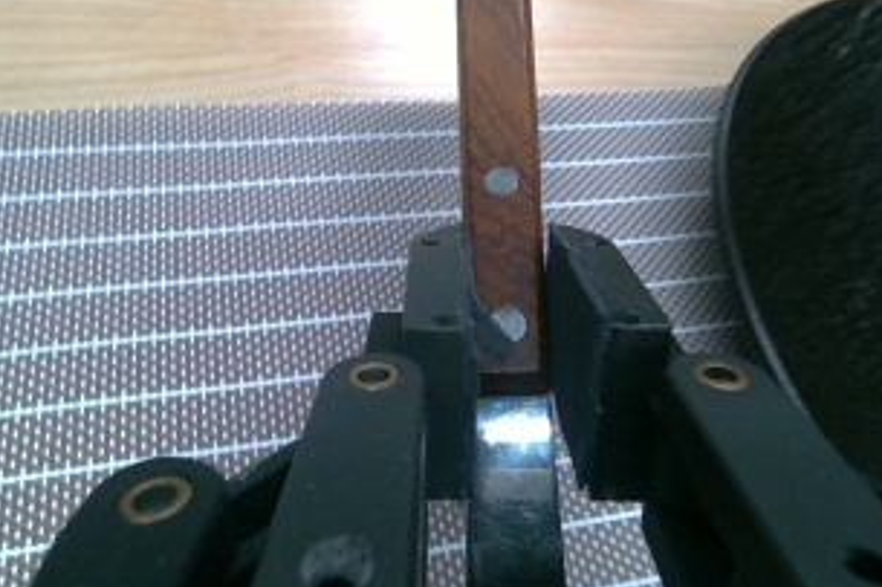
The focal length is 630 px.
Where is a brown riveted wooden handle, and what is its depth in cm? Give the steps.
Pixel: (498, 134)
Edges: (465, 169), (540, 166)
Apparent span = sqrt((540 - 465)^2 + (169 - 166)^2) = 75 px
Physical span: about 1.2 cm
Depth = focal length * physical span / apparent span = 630 * 1.2 / 75 = 10.1 cm
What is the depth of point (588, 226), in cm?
16.3
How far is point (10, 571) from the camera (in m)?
0.11
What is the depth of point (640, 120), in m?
0.18
